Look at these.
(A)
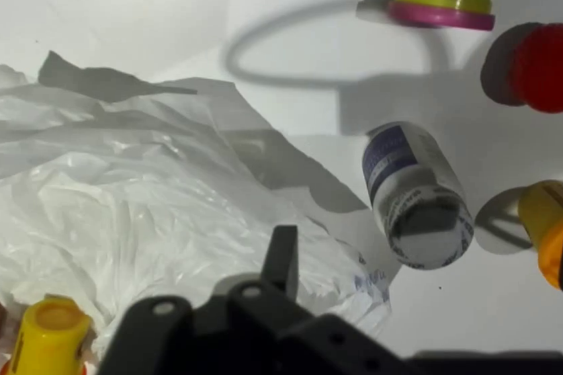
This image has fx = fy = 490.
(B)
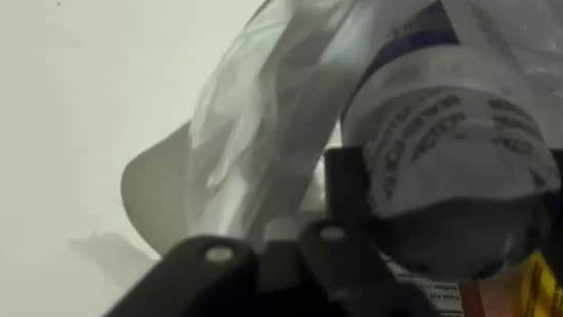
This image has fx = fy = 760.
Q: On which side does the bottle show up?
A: Right.
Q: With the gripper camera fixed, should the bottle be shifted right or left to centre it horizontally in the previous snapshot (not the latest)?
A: Left.
